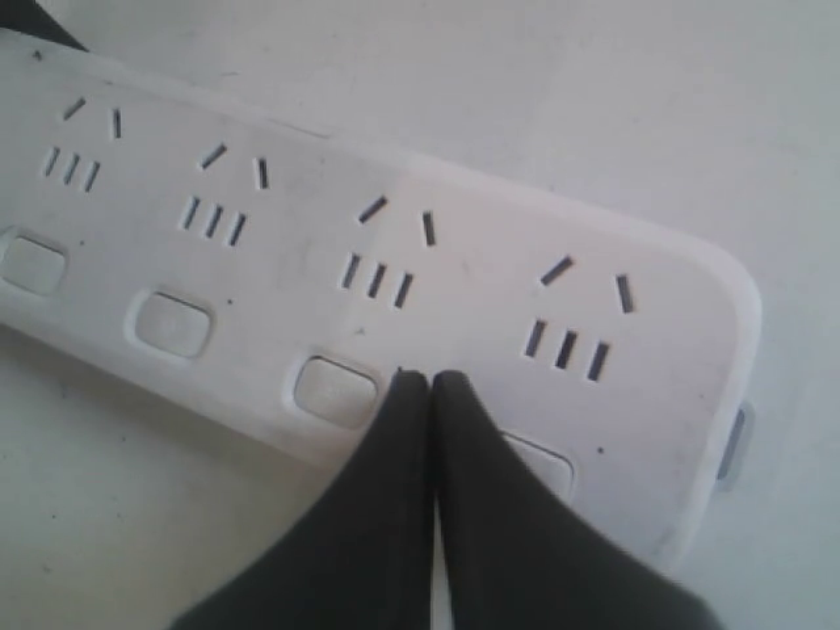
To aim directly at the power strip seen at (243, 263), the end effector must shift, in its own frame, up.
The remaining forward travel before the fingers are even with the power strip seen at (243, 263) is 25 mm.
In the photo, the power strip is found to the left of the gripper.
